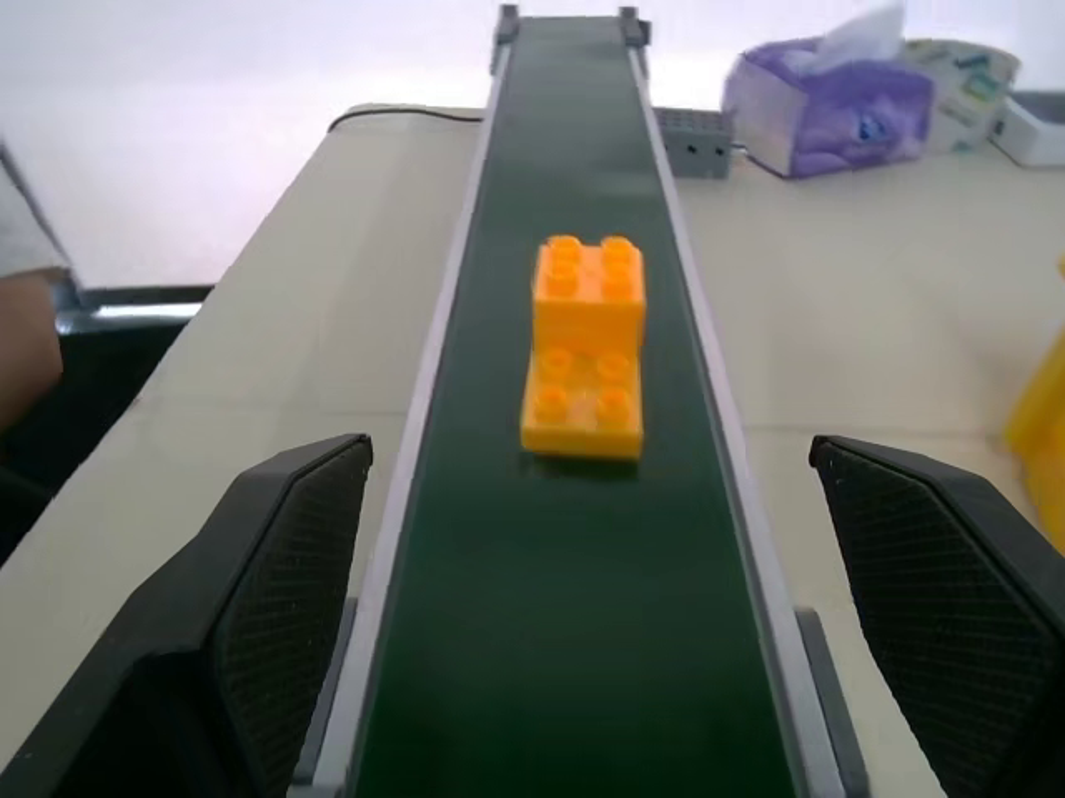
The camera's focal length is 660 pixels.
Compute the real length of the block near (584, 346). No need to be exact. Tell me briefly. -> Roughly 6 cm.
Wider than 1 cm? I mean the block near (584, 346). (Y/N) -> Y
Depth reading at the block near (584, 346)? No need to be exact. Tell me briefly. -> Approximately 17 cm.
